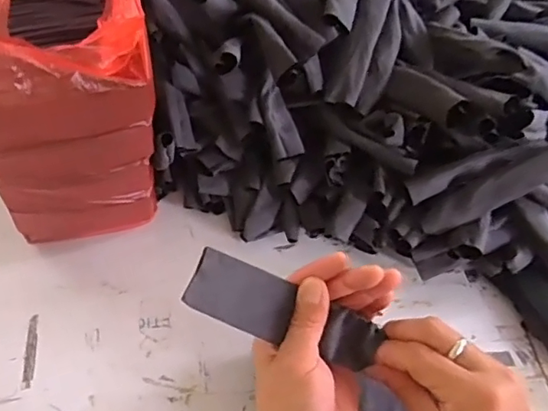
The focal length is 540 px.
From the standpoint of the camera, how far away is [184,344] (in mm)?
565

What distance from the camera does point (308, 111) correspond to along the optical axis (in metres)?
0.631

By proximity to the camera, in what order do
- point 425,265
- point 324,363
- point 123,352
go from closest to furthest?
1. point 324,363
2. point 123,352
3. point 425,265

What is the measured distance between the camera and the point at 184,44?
60.8 centimetres

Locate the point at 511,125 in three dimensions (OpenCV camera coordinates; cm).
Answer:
(23.5, -8.0, 57.8)

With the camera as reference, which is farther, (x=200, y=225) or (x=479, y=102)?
(x=200, y=225)

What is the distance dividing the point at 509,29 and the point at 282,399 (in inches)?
23.34

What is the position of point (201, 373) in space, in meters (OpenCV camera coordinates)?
(-0.075, 0.175, 0.548)

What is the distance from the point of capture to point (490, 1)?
2.449ft

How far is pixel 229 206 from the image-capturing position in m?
0.653

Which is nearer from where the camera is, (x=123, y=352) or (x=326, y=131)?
(x=123, y=352)

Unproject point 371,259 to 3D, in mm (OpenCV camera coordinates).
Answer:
(112, 63, 645)

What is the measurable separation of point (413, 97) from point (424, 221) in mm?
135

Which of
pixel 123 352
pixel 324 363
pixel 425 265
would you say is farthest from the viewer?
pixel 425 265

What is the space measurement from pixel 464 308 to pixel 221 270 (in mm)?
382

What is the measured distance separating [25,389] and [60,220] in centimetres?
18.4

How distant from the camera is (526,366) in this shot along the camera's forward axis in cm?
59.9

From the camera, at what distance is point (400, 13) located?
0.664 meters

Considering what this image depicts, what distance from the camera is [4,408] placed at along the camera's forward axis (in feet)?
1.656

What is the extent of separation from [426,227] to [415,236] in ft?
0.049

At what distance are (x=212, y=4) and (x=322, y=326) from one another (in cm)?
39.0

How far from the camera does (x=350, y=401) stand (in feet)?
1.201

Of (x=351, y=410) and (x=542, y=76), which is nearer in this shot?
(x=351, y=410)
